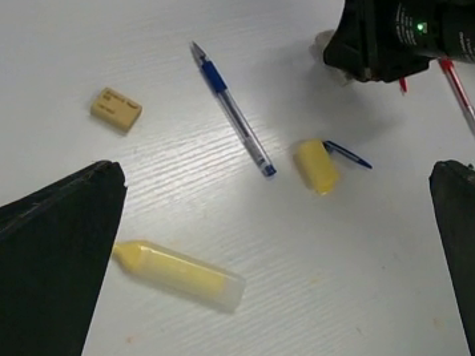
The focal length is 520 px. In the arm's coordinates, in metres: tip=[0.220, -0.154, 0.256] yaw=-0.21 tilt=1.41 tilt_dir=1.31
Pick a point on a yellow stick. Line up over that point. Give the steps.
Yellow stick: pixel (180, 270)
Going straight down, the gripper lands at: (177, 307)
Error right in the image ≈ -0.001 m
Error up in the image ≈ 0.022 m
Image right, in the arm's axes = (cos(yaw), sin(yaw)) = (cos(-0.21), sin(-0.21)) = (0.978, -0.208)
Image up, in the arm's axes = (-sin(yaw), cos(yaw)) = (0.208, 0.978)
Move = error right * image right + error up * image up = -0.001 * (0.978, -0.208) + 0.022 * (0.208, 0.978) = (0.004, 0.022) m
Target = tip + move = (0.220, -0.154) + (0.004, 0.022) = (0.224, -0.132) m
Distance to move = sqrt(0.004^2 + 0.022^2) = 0.022 m
Lined up to begin with (within 0.02 m)? 0.022 >= 0.02, so no
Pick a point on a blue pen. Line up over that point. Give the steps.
Blue pen: pixel (232, 109)
Going straight down, the gripper lands at: (177, 307)
Error right in the image ≈ 0.029 m
Error up in the image ≈ 0.158 m
Image right, in the arm's axes = (cos(yaw), sin(yaw)) = (cos(-0.21), sin(-0.21)) = (0.978, -0.208)
Image up, in the arm's axes = (-sin(yaw), cos(yaw)) = (0.208, 0.978)
Move = error right * image right + error up * image up = 0.029 * (0.978, -0.208) + 0.158 * (0.208, 0.978) = (0.061, 0.148) m
Target = tip + move = (0.220, -0.154) + (0.061, 0.148) = (0.281, -0.006) m
Distance to move = sqrt(0.061^2 + 0.148^2) = 0.160 m
Lined up to begin with (within 0.02 m)? 0.160 >= 0.02, so no
